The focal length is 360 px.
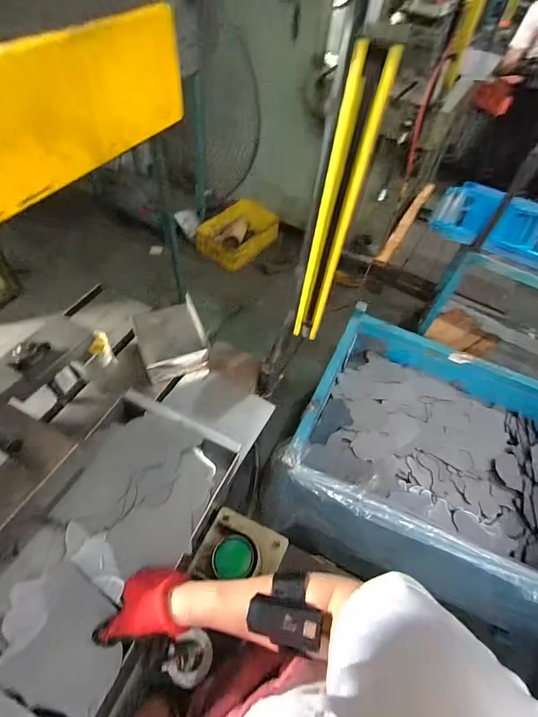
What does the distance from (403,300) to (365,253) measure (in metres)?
0.395

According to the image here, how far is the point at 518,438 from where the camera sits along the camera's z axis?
53.02 inches

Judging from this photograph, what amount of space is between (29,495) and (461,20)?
1.854 m

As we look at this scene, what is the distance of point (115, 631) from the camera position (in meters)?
0.410

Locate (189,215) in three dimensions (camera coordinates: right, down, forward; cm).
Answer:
(-56.7, -102.3, 253.9)

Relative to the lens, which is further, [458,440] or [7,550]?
[458,440]

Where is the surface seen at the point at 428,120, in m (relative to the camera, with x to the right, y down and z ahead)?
(0.671, -1.003, 1.500)

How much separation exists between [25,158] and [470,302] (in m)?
2.473

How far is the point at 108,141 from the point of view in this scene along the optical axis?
0.269 m

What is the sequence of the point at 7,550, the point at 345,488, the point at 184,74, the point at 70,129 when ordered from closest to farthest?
the point at 70,129 < the point at 7,550 < the point at 345,488 < the point at 184,74

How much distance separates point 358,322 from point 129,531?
3.770 ft

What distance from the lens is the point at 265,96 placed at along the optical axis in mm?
2296

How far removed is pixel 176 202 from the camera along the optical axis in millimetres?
2474

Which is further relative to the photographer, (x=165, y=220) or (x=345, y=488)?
(x=165, y=220)

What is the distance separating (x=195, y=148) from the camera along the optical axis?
2.400 meters

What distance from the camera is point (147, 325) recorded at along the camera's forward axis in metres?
0.807

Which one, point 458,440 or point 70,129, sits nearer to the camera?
point 70,129

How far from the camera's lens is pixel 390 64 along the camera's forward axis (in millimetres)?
394

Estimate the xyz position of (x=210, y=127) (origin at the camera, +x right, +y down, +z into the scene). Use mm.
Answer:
(-391, -1547, 2382)

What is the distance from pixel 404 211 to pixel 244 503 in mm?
2203

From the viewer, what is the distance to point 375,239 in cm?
222.0

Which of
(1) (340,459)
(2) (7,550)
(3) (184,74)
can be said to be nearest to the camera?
(2) (7,550)

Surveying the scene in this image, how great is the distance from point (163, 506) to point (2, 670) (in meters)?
0.249
